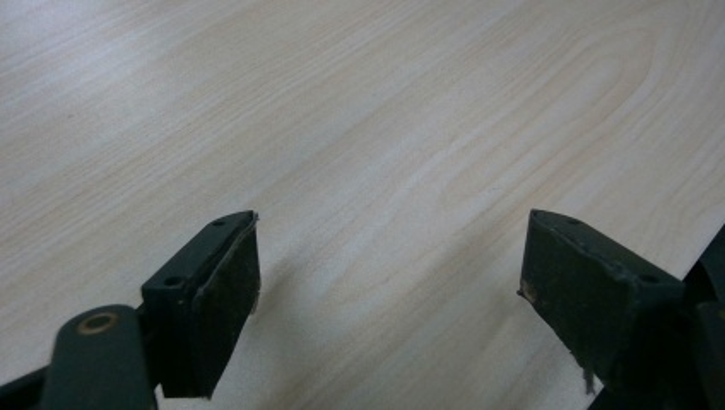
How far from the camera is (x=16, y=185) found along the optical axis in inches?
5.04

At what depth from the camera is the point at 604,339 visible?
65 mm

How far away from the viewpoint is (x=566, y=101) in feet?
0.47

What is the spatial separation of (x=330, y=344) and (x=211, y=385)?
43mm

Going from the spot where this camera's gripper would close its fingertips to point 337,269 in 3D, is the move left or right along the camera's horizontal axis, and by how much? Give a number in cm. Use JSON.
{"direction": "left", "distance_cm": 1.7}

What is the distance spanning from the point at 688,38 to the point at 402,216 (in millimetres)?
151

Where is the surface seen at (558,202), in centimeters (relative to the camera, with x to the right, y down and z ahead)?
(6.7, -0.1, 12.6)

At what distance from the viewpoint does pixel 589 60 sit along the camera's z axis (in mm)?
154

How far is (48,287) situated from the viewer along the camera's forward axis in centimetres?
11.3

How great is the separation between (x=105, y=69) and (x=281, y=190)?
0.10 metres

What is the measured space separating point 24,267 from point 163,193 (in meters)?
0.05

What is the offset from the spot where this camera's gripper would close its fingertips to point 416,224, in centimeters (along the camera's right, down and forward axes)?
(0.8, -0.1, 0.9)

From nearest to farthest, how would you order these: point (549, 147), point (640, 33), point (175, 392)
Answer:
point (175, 392), point (549, 147), point (640, 33)

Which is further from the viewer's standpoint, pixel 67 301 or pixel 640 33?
pixel 640 33

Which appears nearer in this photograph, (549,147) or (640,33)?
(549,147)

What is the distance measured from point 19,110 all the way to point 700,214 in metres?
0.25

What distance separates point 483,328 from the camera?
0.11 m

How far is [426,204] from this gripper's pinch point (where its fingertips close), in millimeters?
19

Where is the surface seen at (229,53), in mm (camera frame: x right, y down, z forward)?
(-56, -63, 155)

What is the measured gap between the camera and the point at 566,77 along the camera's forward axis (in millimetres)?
149

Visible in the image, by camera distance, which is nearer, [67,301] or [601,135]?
[67,301]

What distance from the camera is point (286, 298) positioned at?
0.369 ft

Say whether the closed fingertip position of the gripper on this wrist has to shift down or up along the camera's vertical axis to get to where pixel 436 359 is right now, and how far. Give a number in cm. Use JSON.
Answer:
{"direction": "down", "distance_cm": 3.6}

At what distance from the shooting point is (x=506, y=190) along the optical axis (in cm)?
12.8

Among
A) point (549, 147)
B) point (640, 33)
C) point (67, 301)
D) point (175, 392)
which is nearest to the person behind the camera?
point (175, 392)

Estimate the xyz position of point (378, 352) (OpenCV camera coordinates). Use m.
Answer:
(0.005, 0.042, 0.106)

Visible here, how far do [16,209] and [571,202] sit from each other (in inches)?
7.41
